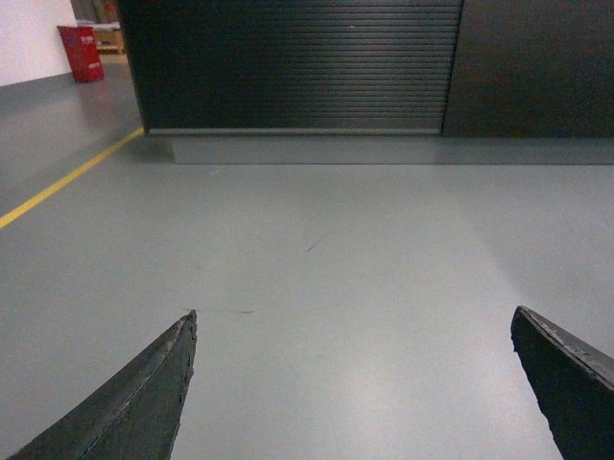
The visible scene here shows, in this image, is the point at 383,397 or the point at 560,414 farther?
the point at 383,397

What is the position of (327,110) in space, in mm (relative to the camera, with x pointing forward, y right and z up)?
(1678, 54, 554)

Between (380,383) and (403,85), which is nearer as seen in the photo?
(380,383)

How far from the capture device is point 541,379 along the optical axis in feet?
0.274

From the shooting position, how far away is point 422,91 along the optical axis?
1.609 metres

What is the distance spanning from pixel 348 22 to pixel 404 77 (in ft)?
1.014

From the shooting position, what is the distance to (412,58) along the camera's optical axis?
154.8 centimetres

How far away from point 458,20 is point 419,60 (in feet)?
0.620

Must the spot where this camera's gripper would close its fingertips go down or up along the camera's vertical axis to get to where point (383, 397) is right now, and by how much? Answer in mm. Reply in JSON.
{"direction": "down", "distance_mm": 287}

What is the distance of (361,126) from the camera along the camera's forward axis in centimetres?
170.3

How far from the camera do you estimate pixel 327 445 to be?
2.194 feet

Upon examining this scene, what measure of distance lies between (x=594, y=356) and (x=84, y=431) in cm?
10.4

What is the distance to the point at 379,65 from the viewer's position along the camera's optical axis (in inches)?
61.90

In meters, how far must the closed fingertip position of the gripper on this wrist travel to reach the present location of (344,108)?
1.677

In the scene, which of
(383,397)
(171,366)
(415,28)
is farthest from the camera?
(415,28)

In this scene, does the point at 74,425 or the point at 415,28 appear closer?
the point at 74,425

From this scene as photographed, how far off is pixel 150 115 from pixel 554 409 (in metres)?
1.924

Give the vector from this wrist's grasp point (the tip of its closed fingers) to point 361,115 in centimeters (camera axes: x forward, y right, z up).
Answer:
(157.8, 19.1, 55.6)

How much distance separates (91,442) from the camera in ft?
0.208

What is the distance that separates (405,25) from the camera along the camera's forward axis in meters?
1.485

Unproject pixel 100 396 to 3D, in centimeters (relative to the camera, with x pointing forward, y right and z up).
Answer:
(7.4, -4.1, -3.1)

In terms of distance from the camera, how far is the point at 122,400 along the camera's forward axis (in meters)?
0.071

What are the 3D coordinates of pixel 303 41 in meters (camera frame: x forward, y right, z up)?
(1.544, -0.047, 0.789)

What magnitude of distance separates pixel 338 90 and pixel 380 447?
138.5 cm

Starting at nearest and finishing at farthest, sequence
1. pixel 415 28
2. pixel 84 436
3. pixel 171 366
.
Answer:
pixel 84 436 → pixel 171 366 → pixel 415 28

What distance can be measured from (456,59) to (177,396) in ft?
5.618

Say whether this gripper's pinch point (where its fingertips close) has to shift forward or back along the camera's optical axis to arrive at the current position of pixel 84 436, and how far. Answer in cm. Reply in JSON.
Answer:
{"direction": "back", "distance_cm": 3.7}
